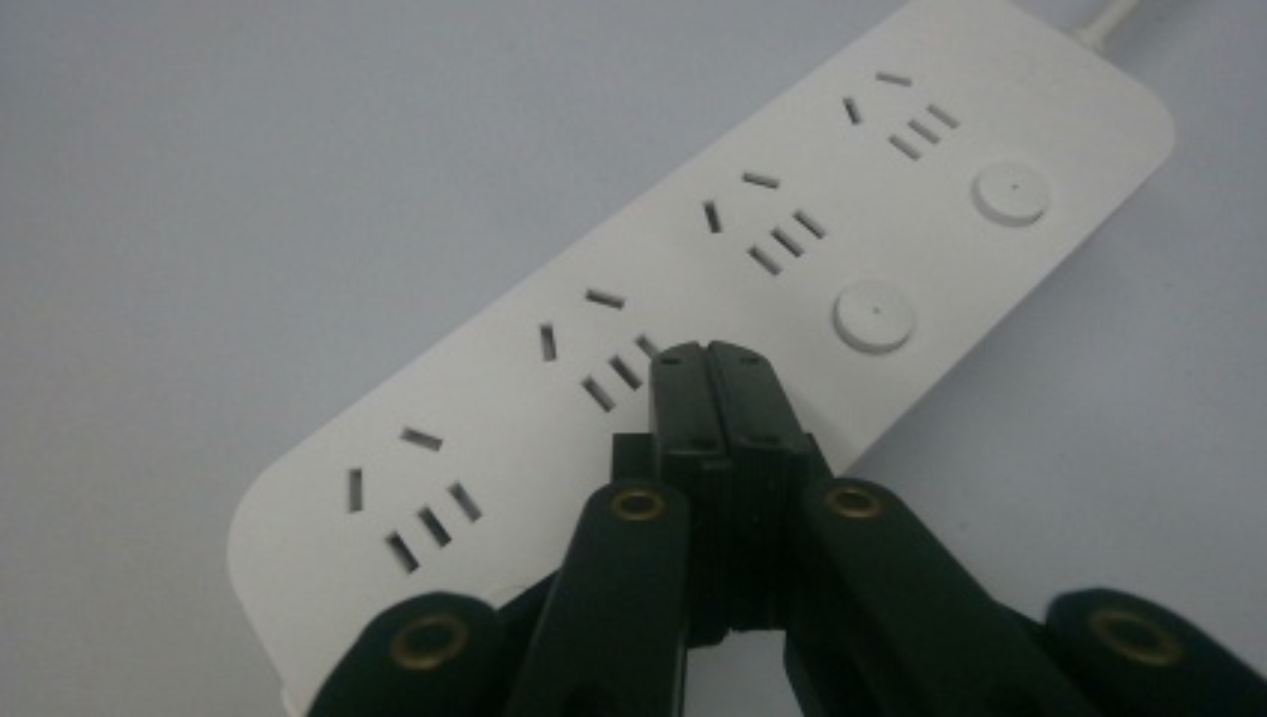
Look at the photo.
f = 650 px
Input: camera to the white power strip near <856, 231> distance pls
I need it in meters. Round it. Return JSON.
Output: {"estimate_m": 0.13}
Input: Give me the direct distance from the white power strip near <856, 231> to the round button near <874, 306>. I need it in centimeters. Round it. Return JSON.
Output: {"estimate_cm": 2}
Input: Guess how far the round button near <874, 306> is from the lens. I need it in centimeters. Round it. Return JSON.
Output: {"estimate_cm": 12}
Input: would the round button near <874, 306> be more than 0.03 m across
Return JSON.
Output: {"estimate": false}
